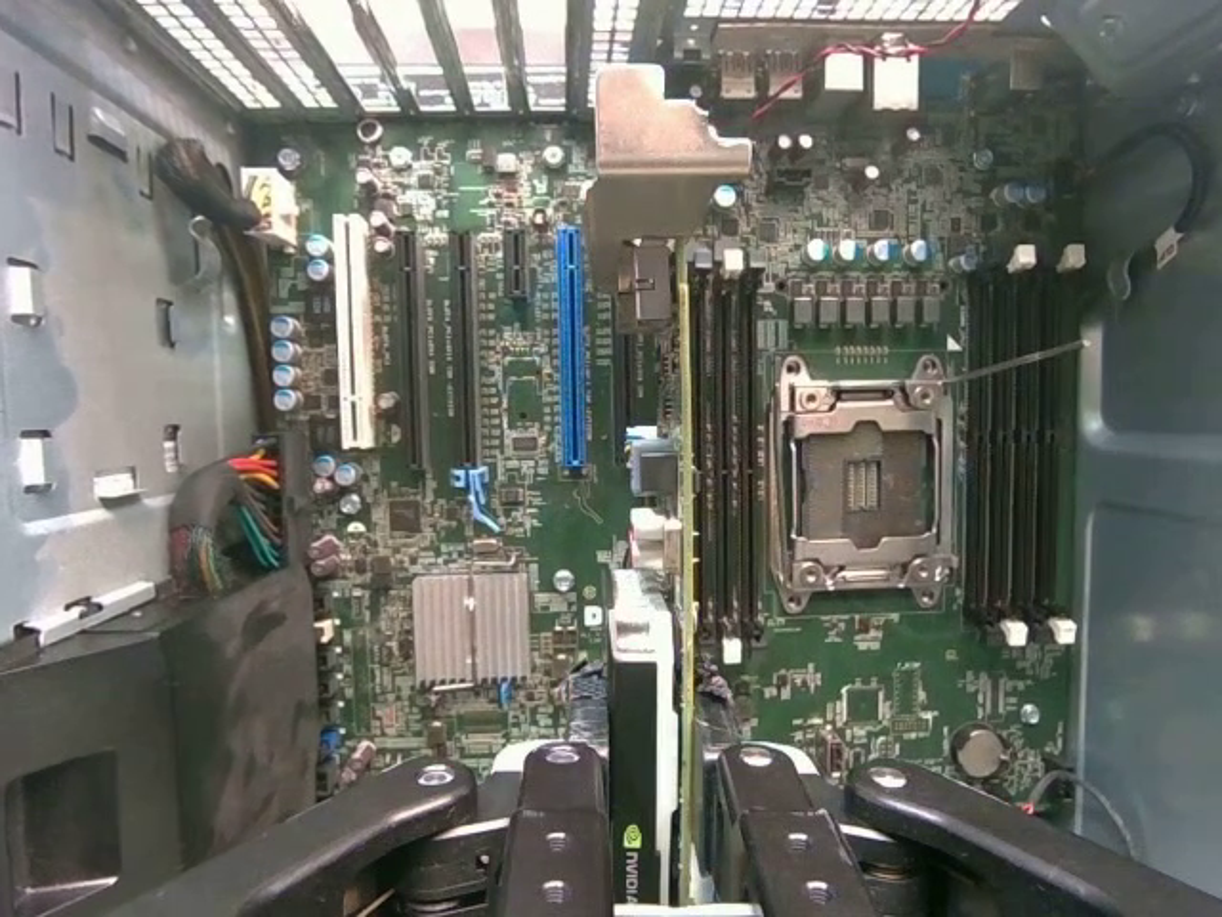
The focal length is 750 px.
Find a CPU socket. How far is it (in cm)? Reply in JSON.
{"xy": [860, 457], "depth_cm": 30.0}
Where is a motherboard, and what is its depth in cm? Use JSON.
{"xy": [482, 411], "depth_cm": 29.4}
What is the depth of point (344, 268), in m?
0.28
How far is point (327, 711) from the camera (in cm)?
29.3
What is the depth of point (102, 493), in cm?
19.5
